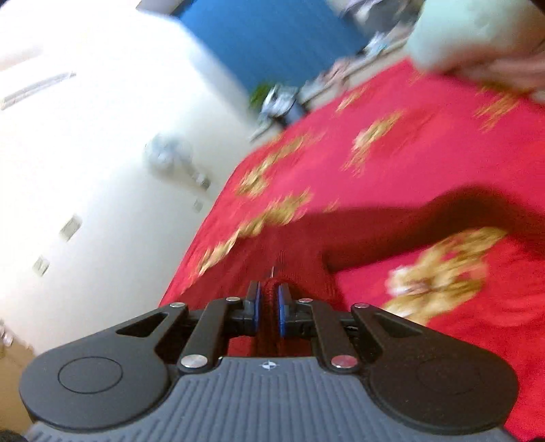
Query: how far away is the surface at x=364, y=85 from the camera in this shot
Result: 4.1 feet.
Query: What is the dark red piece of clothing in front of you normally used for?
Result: It is normally worn on the body as clothing.
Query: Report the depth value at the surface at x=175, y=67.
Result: 6.4 feet.
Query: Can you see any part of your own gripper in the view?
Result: Yes, the black gripper is visible along the bottom of the view.
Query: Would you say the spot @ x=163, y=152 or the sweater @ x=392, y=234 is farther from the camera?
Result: The spot @ x=163, y=152.
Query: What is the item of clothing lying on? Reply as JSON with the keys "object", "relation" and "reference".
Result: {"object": "dark red garment", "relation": "on", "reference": "red patterned fabric"}
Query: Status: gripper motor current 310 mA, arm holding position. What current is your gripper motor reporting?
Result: My gripper motor is reporting a current of 310 mA.
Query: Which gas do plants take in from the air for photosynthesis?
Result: Carbon dioxide
